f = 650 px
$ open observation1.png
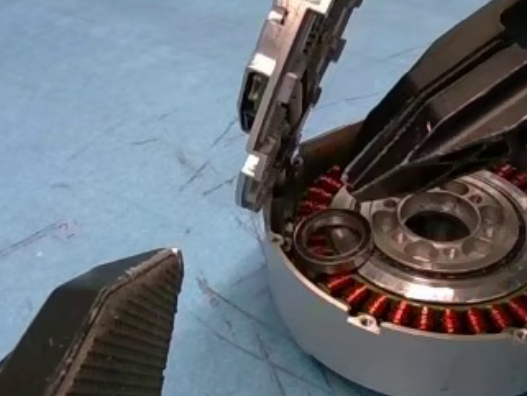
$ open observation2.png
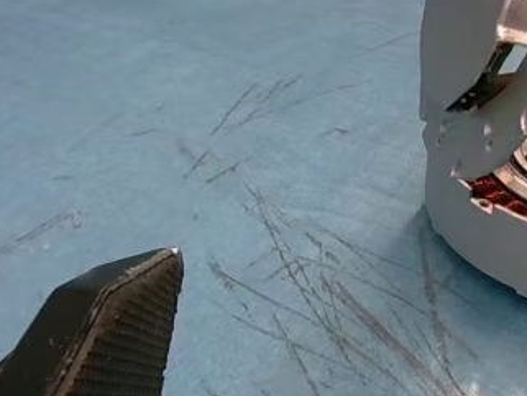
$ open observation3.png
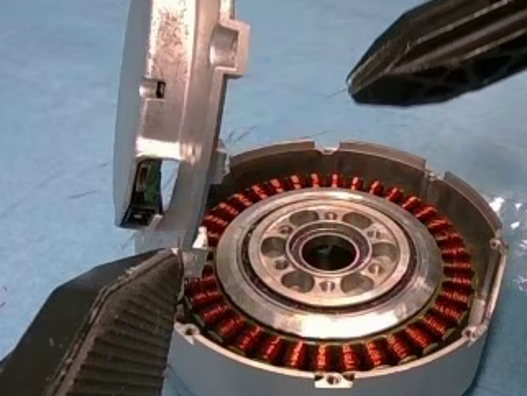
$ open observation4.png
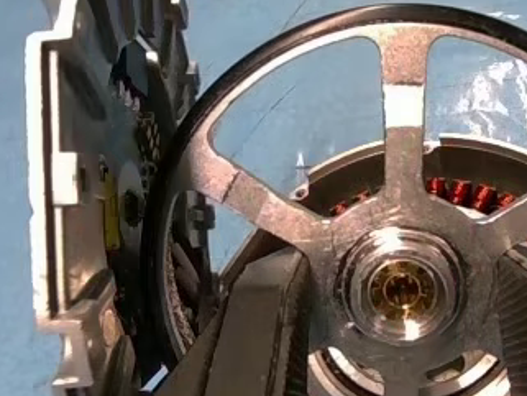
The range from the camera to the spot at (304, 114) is 9.3 inches.
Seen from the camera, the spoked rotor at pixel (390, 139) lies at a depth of 3.6 inches.
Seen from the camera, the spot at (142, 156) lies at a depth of 4.1 inches.
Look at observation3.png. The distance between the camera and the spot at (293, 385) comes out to 5.2 inches.
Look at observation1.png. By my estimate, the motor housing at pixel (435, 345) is 5.1 inches from the camera.
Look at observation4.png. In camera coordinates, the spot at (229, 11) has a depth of 11.9 inches.
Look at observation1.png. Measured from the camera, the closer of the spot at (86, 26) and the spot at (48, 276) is the spot at (48, 276).
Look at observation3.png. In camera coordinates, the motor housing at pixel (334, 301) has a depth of 5.8 inches.
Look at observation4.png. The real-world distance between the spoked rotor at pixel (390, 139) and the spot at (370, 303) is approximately 1.0 inches.
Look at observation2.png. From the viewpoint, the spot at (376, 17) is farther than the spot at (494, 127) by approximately 7.6 inches.
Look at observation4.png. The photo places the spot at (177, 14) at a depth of 4.7 inches.
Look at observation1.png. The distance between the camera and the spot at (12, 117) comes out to 10.8 inches.
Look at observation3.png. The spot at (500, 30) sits 6.8 inches from the camera.
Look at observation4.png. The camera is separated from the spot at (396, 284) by 3.7 inches.
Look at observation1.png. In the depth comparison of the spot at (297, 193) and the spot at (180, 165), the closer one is the spot at (297, 193).
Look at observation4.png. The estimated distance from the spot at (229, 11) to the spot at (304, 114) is 3.6 inches.
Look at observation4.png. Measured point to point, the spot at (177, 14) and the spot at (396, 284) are 2.4 inches apart.
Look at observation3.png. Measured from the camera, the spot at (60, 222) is 9.0 inches away.
